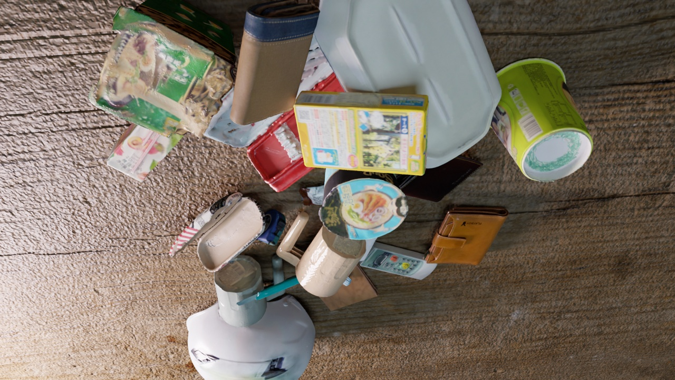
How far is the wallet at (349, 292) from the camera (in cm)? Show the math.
Opposite edges: (330, 310), (369, 277)
True size ≈ 9.4 cm
Size in pixels = √((369 - 330)² + (310 - 277)²) = 51 px
Focal length ≈ 480 px
Depth = focal length · true size / size in pixels = 480 · 9.4 / 51 = 88.5 cm
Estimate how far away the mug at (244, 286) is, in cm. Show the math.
Opposite edges: (247, 255), (247, 326)
True size ≈ 12.3 cm
Size in pixels = 326 - 255 = 71 px
Depth = focal length · true size / size in pixels = 480 · 12.3 / 71 = 83.2 cm
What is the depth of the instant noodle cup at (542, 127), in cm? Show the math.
Opposite edges: (512, 62), (562, 178)
True size ≈ 15.2 cm
Size in pixels = √((562 - 512)² + (178 - 62)²) = 126 px
Depth = focal length · true size / size in pixels = 480 · 15.2 / 126 = 57.9 cm
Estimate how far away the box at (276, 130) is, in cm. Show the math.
Opposite edges: (206, 137), (326, 59)
True size ≈ 17.3 cm
Size in pixels = √((326 - 206)² + (137 - 59)²) = 143 px
Depth = focal length · true size / size in pixels = 480 · 17.3 / 143 = 58.1 cm
